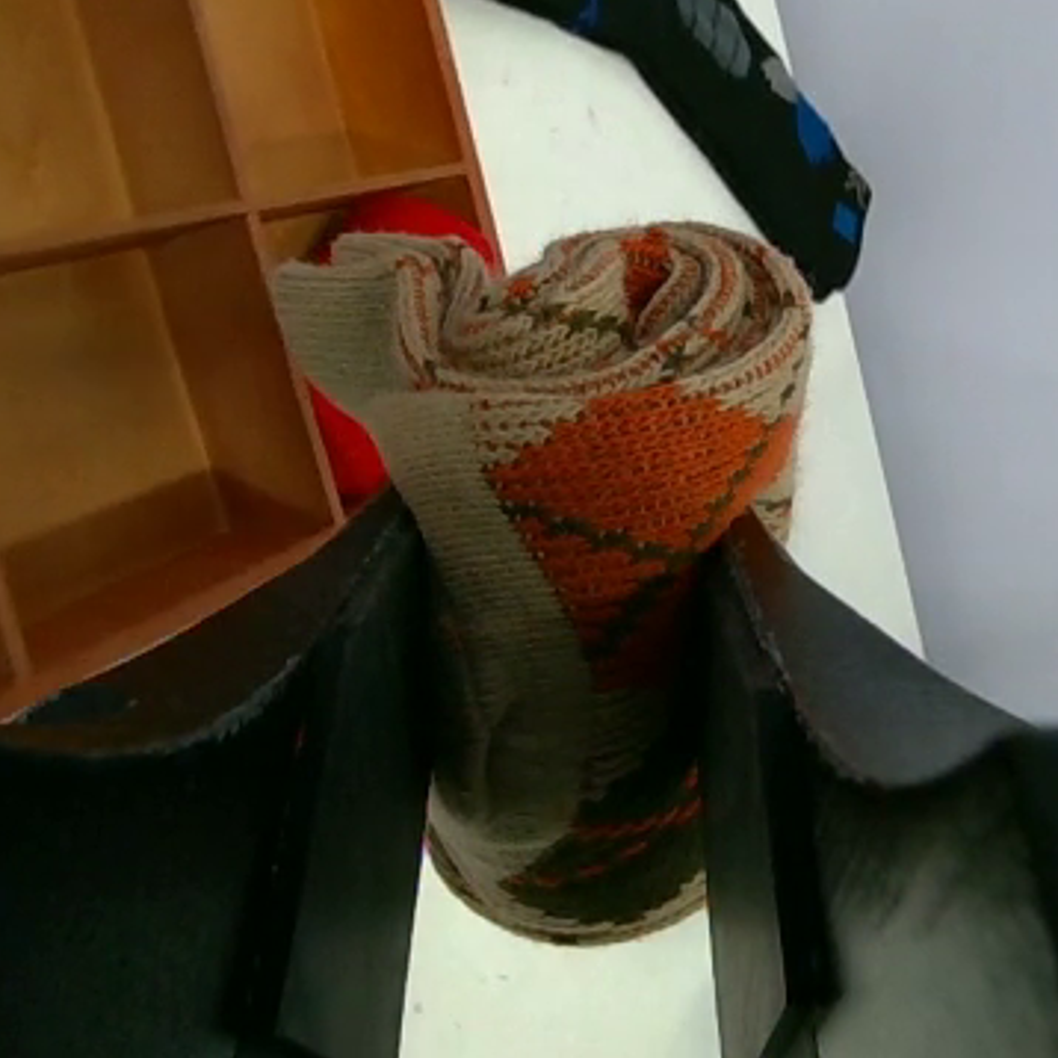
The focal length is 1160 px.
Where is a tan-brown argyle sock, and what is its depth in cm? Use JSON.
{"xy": [613, 438], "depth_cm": 11.0}
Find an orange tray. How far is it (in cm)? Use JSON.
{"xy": [66, 234], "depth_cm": 25.7}
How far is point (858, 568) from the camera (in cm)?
64.8
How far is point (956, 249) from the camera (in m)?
0.67
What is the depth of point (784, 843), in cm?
7.2
